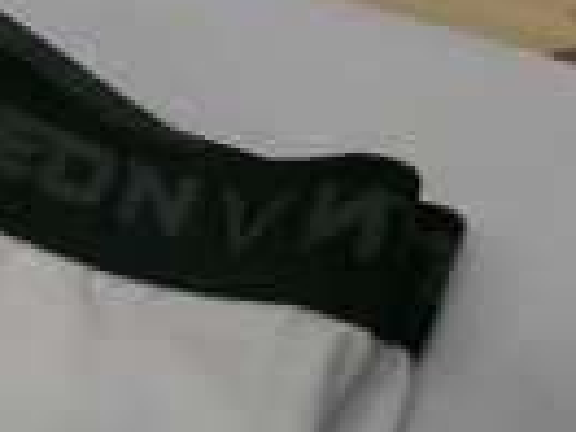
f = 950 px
Input: The spot at 320,141 vs the spot at 15,115, which is nearer the lens?
Output: The spot at 15,115.
Input: The spot at 552,10 vs the spot at 303,111, which is nearer the lens?
Output: The spot at 303,111.
Input: The spot at 41,242 vs the spot at 307,146, which is nearer the lens?
Output: The spot at 41,242.
